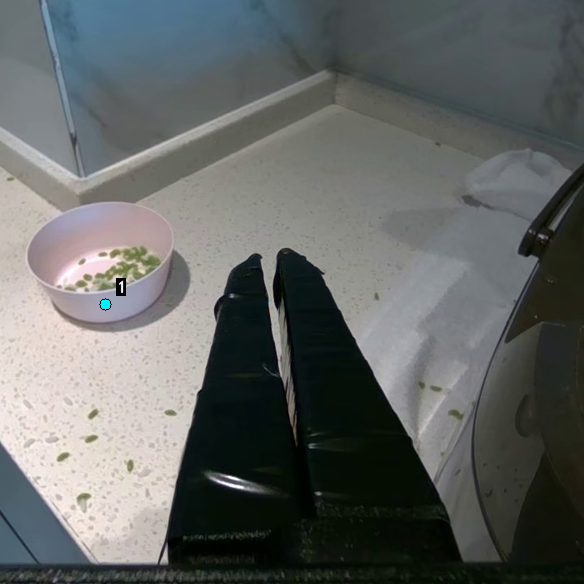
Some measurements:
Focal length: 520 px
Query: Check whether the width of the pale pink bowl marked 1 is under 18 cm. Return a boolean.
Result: True
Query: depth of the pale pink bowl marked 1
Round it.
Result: 39 cm
